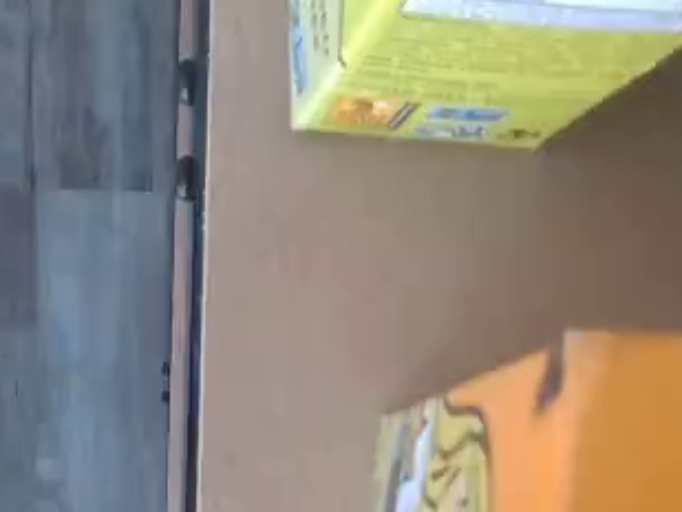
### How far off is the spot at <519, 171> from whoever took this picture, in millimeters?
about 260 mm

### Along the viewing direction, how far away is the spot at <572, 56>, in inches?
about 8.1 in

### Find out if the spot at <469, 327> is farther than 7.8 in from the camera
yes

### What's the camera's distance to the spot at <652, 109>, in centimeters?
about 26.6 cm

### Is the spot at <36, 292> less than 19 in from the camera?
no

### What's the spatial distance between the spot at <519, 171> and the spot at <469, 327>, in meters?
about 0.032 m

